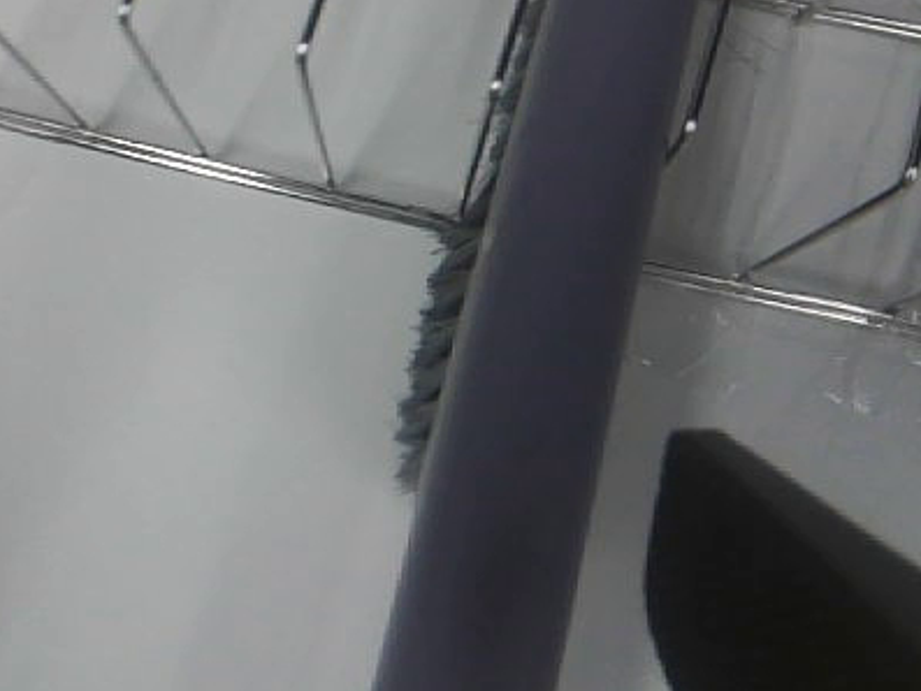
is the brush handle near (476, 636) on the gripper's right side Yes
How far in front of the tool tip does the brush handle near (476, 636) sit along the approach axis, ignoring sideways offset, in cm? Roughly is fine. 5 centimeters ahead.
